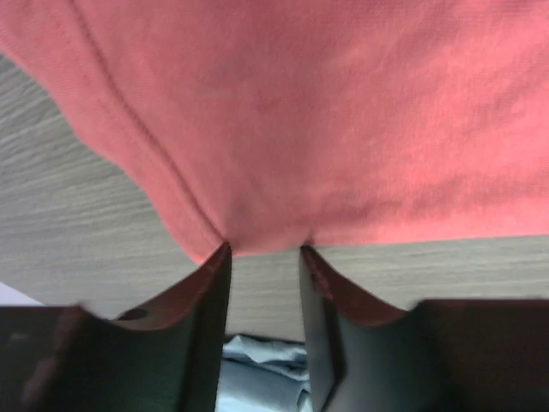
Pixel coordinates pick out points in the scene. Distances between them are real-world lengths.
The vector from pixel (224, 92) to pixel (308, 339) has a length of 85 millimetres.
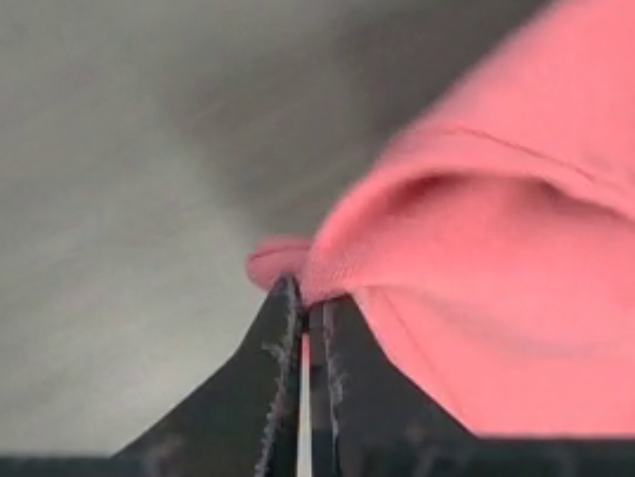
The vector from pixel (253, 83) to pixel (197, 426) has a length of 313 millimetres.
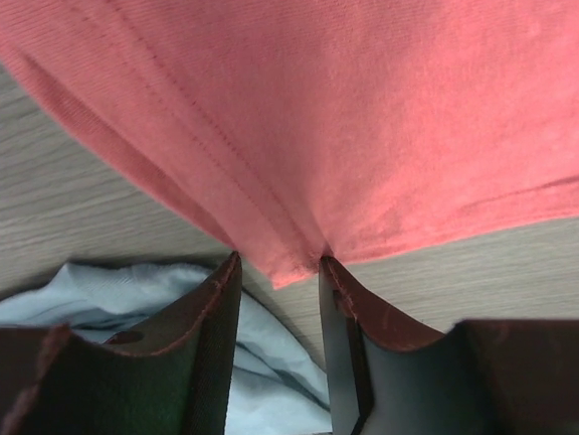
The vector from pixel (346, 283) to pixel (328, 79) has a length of 55 millimetres.
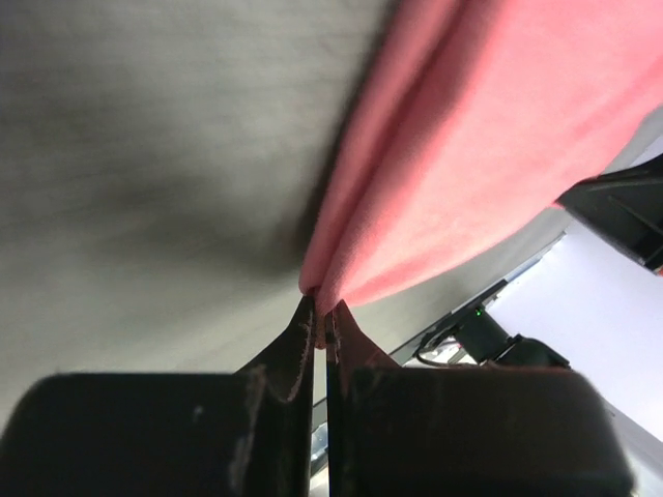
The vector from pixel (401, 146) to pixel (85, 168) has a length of 82 millimetres.
